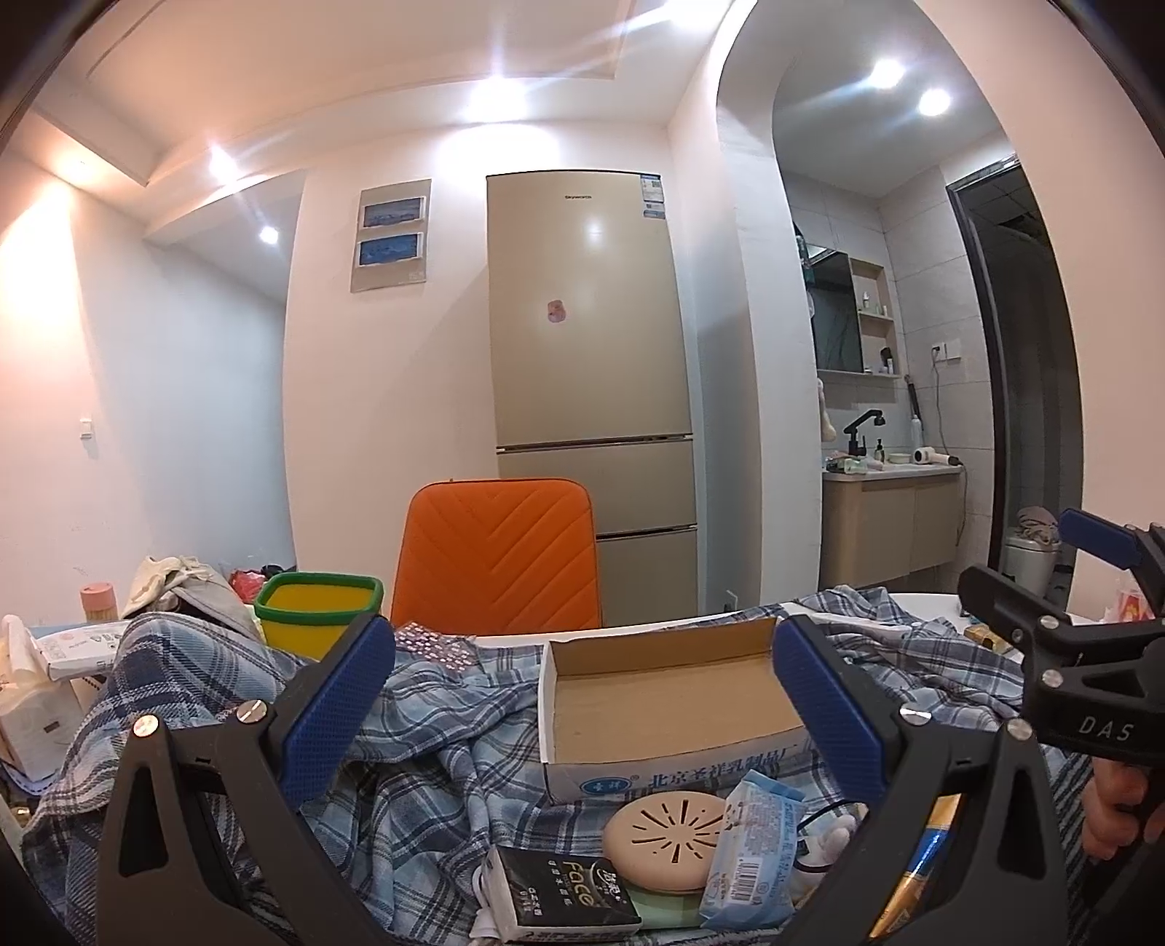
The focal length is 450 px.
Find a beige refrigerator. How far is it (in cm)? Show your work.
Pixel: (592, 405)
Endpoints: (495, 404), (687, 391)
Size in pixels = sqrt((687 - 495)^2 + (404 - 391)^2) = 192 px
Real size: about 51.1 cm
Depth = focal length * real size / size in pixels = 450 * 51.1 / 192 = 119.8 cm
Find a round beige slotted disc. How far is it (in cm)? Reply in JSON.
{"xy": [661, 839], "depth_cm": 17.8}
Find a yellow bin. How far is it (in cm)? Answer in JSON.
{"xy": [297, 599], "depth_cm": 41.8}
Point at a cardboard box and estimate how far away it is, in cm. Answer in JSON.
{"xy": [657, 711], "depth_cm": 34.1}
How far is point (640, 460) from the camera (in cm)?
116.6
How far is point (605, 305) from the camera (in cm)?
112.3
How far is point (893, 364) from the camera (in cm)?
175.1
